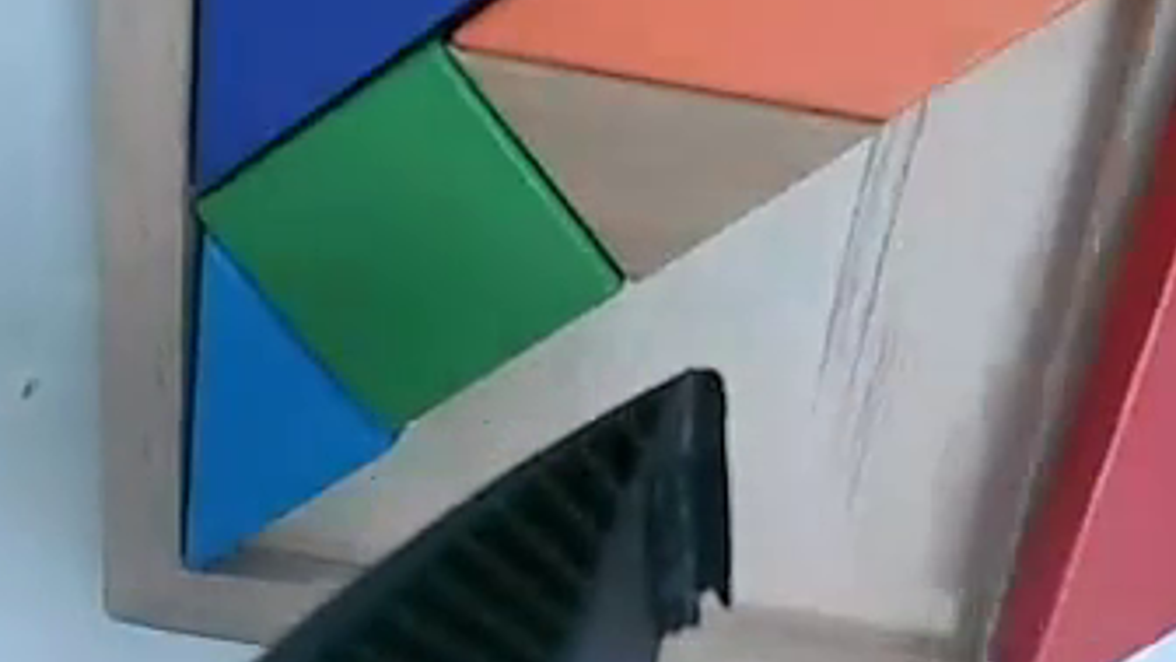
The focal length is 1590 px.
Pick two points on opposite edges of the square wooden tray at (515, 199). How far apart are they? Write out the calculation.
True span ~ 12.1 cm
Edges: (99, 127), (1092, 299)
Span in pixels = sqrt((1092 - 99)**2 + (299 - 127)**2) = 1008 px
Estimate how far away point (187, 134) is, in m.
0.190
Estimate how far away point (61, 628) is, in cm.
22.5
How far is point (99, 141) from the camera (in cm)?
19.2
